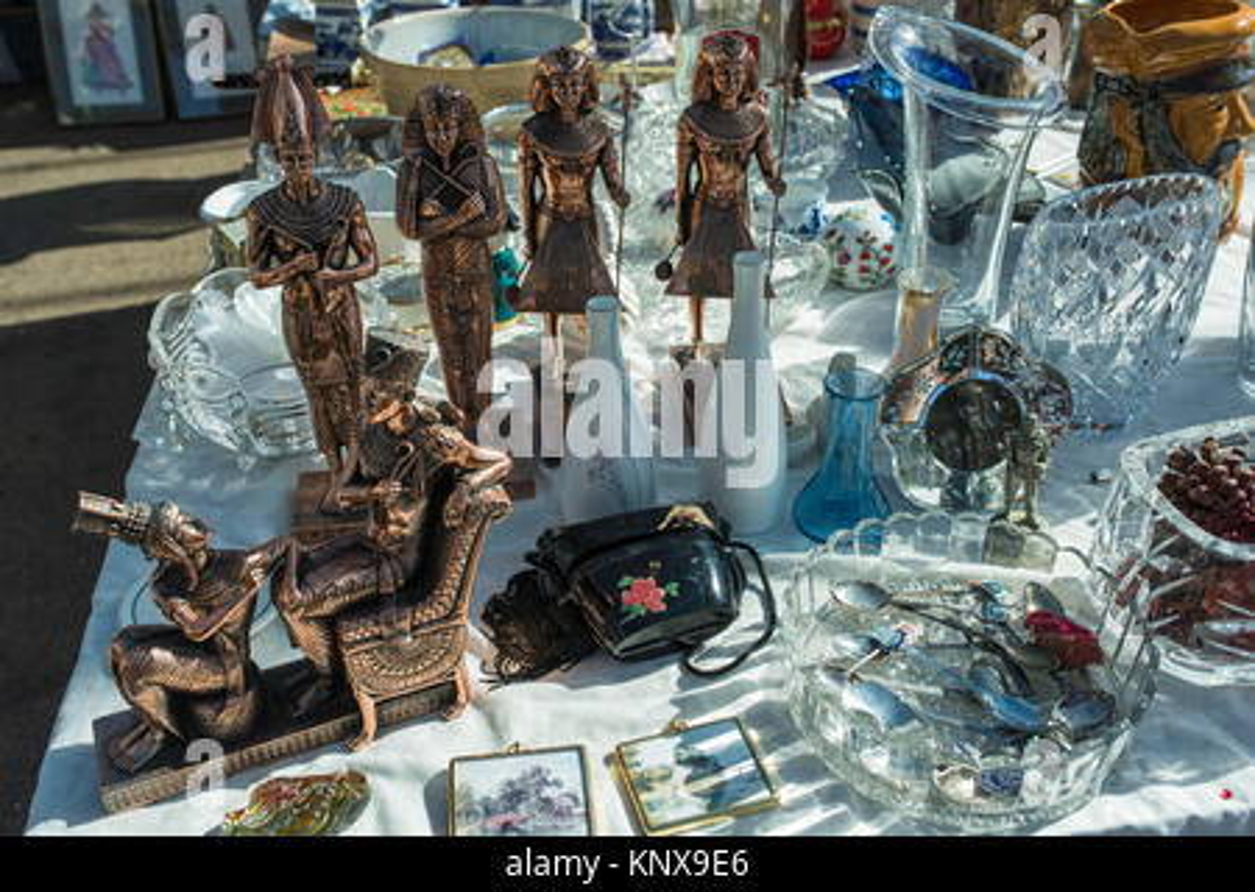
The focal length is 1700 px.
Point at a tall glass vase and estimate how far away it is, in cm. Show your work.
Location: (746, 413)
Endpoints: (743, 533), (748, 252)
Span in pixels = √((748 − 743)² + (533 − 252)²) = 281 px
Actual span ≈ 18.1 cm
Distance from the camera = focal length × actual span / span in pixels = 1700 × 18.1 / 281 = 109.5 cm
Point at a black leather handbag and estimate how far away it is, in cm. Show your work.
Location: (626, 592)
Endpoints: (486, 623), (759, 564)
Span in pixels = √((759 − 486)² + (623 − 564)²) = 279 px
Actual span ≈ 16.9 cm
Distance from the camera = focal length × actual span / span in pixels = 1700 × 16.9 / 279 = 103.0 cm
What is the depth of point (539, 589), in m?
1.056
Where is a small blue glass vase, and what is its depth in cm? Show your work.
Location: (843, 458)
Endpoints: (826, 539), (863, 369)
Span in pixels = √((863 − 826)² + (539 − 369)²) = 174 px
Actual span ≈ 11.4 cm
Distance from the camera = focal length × actual span / span in pixels = 1700 × 11.4 / 174 = 111.4 cm
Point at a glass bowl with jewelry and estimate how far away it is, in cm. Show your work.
Location: (960, 673)
Endpoints: (785, 603), (1128, 737)
Span in pixels = √((1128 − 785)² + (737 − 603)²) = 368 px
Actual span ≈ 21.2 cm
Distance from the camera = focal length × actual span / span in pixels = 1700 × 21.2 / 368 = 97.9 cm
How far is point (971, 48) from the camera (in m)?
1.272
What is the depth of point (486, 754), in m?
0.958
